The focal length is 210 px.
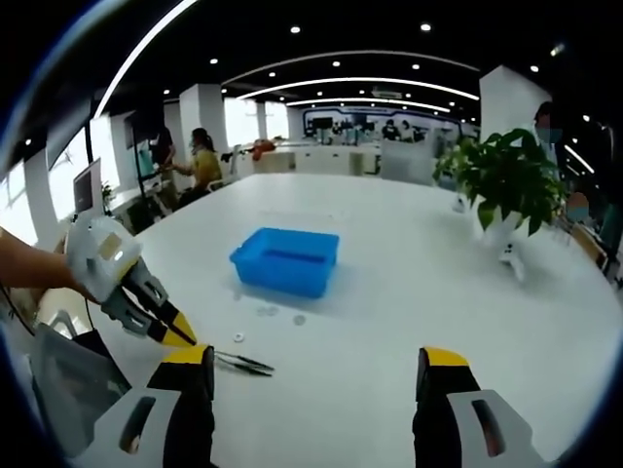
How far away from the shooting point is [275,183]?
955 mm

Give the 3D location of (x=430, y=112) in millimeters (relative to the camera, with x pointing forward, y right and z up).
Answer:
(3966, 3088, 3626)

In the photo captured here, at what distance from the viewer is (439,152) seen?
2450mm

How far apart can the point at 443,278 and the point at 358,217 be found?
30.4 cm

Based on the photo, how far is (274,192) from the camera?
2.706 feet

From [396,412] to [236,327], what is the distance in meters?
0.240

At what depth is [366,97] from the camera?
4410 mm

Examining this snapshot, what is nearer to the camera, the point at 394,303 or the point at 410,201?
the point at 394,303

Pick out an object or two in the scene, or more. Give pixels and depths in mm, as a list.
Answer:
- container [284,259]: 405 mm

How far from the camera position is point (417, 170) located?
1.412 metres

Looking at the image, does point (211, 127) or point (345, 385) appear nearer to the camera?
point (345, 385)

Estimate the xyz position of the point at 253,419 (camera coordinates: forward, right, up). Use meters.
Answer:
(0.158, -0.065, -0.182)

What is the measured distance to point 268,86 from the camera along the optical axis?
3961 mm

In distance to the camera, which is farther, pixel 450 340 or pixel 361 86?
pixel 361 86

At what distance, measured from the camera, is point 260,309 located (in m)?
0.301

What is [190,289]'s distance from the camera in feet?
1.112

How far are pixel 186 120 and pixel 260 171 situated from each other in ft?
7.309

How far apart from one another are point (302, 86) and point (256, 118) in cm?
159.7
